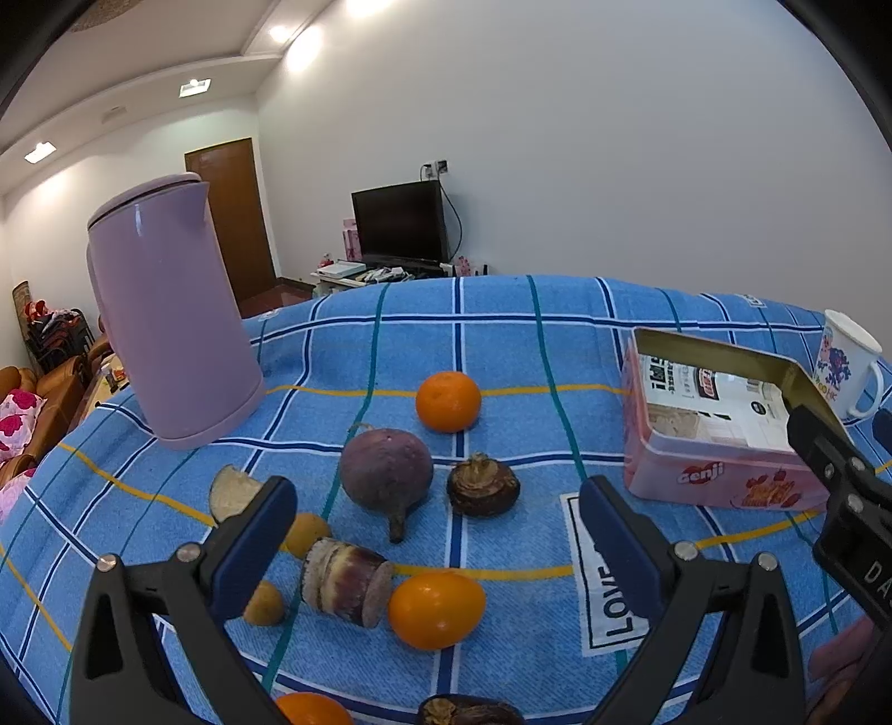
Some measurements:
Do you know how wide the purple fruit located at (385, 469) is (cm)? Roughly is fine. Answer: About 5cm.
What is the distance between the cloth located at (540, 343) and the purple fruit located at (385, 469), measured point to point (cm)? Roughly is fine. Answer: About 20cm.
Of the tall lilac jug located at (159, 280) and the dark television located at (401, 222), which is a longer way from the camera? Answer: The dark television.
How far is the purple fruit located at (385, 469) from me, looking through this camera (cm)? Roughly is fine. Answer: About 17cm.
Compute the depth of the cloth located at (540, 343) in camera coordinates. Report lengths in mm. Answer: About 305mm.
